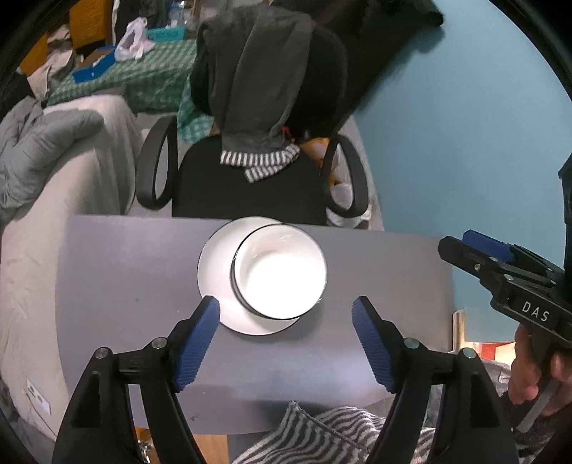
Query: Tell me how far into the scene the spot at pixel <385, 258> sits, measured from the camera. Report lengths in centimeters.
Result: Estimated at 44.8 cm.
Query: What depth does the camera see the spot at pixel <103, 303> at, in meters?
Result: The camera is 0.257 m from the spot at pixel <103, 303>.
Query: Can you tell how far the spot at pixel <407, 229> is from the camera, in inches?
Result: The depth is 27.8 in.
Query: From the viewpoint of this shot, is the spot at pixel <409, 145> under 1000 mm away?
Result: Yes
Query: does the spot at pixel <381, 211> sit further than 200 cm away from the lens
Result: No
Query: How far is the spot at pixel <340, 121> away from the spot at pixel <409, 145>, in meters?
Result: I get 0.520 m.
